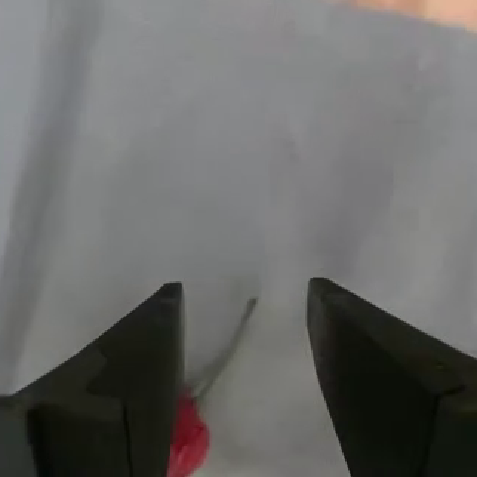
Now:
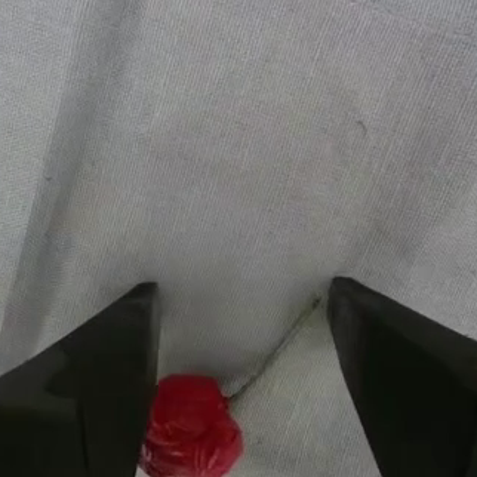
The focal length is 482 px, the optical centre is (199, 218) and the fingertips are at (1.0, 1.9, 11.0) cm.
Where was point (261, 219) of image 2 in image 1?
[218, 229]
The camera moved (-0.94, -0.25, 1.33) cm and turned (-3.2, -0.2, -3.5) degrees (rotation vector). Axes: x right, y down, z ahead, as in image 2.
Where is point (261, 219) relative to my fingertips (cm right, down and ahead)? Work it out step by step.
Match in image 1: (218, 229)
Lens distortion: small
Without the rotation = (218, 229) rotated by (3.2, 0.2, 3.5) degrees = (220, 203)
Parallax in x = 220 - 261 = -41 px
Pixels from centre = 220 - 199 = 21 px
Depth = (focal length * move right - pixels from centre * move ahead) / parallax = (482 * (-0.94) - 21 * 1.33) / (-41) = (-453.08 - 27.93) / (-41) = -481.01 / (-41) = 11.7 cm
Right of the camera = (x - centre x) * depth / focal length = (261 - 199) * 11.7 / 482 = 1.5 cm
Down from the camera = (y - centre y) * depth / focal length = (219 - 218) * 11.7 / 482 = 0.0 cm
From the fingertips = (right, down, depth) - fingertips = (1.5, 0.0, 11.7) - (1.0, 1.9, 11.0) = (0.5, -1.9, 0.7) cm
Is that point where the fingertips would close? maybe
